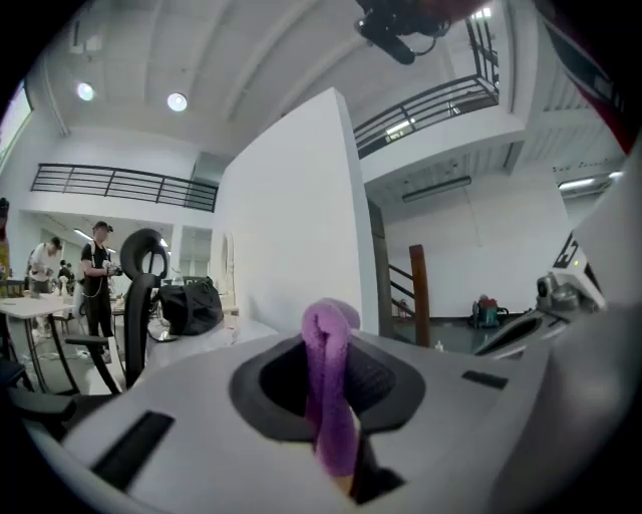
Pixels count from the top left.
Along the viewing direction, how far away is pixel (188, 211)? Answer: 103.5 inches
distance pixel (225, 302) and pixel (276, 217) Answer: 38.1 inches
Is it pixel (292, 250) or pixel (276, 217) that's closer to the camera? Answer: Pixel (292, 250)
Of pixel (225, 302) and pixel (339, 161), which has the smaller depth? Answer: Pixel (339, 161)
